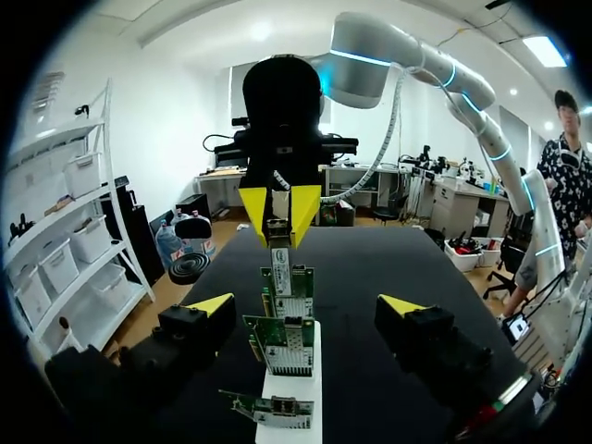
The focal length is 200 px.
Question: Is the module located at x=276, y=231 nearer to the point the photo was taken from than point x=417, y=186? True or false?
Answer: true

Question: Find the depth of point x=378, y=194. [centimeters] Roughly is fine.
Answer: Approximately 262cm.

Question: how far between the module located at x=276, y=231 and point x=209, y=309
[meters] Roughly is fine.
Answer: My estimate is 0.08m.

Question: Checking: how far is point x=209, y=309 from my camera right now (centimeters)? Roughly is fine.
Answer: 8cm.

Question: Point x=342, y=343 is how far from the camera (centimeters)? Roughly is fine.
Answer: Roughly 27cm from the viewpoint.

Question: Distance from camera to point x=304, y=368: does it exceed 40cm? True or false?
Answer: false

